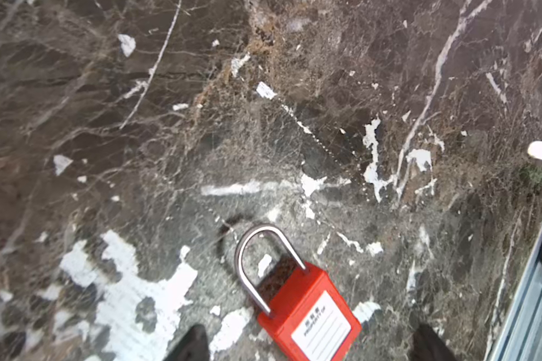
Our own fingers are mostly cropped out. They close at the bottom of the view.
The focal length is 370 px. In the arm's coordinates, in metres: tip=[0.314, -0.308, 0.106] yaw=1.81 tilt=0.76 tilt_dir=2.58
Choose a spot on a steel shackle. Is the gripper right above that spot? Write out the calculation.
Steel shackle: pixel (258, 229)
Going straight down, the gripper lands at: (189, 258)
Gap right in the picture ≈ 0.030 m
Gap up in the picture ≈ 0.011 m
Picture right, in the arm's axes = (cos(yaw), sin(yaw)) = (cos(1.81), sin(1.81)) = (-0.237, 0.972)
Picture up, in the arm's axes = (-sin(yaw), cos(yaw)) = (-0.972, -0.237)
Move = gap right × picture right + gap up × picture up = 0.030 × (-0.237, 0.972) + 0.011 × (-0.972, -0.237) = (-0.018, 0.027) m
New position = tip + move = (0.314, -0.308) + (-0.018, 0.027) = (0.296, -0.281) m
Length of the move = √((-0.018)² + 0.027²) = 0.032 m
Lined up (within 0.02 m)? 0.032 ≥ 0.02, so no
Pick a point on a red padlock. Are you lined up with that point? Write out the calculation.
Red padlock: pixel (309, 322)
Going straight down, the gripper lands at: (189, 258)
Gap right in the picture ≈ 0.054 m
Gap up in the picture ≈ -0.035 m
Picture right, in the arm's axes = (cos(yaw), sin(yaw)) = (cos(1.81), sin(1.81)) = (-0.237, 0.972)
Picture up, in the arm's axes = (-sin(yaw), cos(yaw)) = (-0.972, -0.237)
Move = gap right × picture right + gap up × picture up = 0.054 × (-0.237, 0.972) + (-0.035) × (-0.972, -0.237) = (0.021, 0.061) m
New position = tip + move = (0.314, -0.308) + (0.021, 0.061) = (0.335, -0.247) m
Length of the move = √(0.021² + 0.061²) = 0.065 m
Lined up (within 0.02 m)? 0.065 ≥ 0.02, so no
